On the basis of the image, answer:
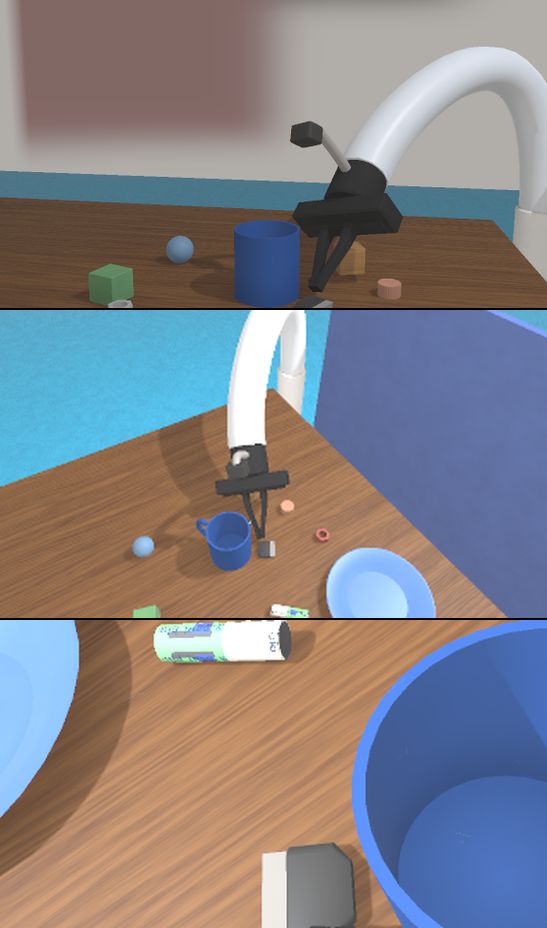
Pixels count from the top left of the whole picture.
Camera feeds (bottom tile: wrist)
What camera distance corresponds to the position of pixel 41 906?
0.750 feet

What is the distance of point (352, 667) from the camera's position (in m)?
0.231

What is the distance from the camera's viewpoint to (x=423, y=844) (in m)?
0.183

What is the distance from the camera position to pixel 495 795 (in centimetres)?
18.2

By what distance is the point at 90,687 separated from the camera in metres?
0.278

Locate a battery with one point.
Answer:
(223,641)

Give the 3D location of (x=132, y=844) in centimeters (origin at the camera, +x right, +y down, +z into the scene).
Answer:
(-6.2, 3.2, 22.8)

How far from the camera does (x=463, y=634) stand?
221mm

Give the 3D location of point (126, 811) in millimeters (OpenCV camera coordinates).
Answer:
(-66, 17, 236)

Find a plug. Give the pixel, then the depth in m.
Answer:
(306, 892), 0.183 m

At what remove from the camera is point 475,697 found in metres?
0.139

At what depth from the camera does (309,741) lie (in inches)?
8.74
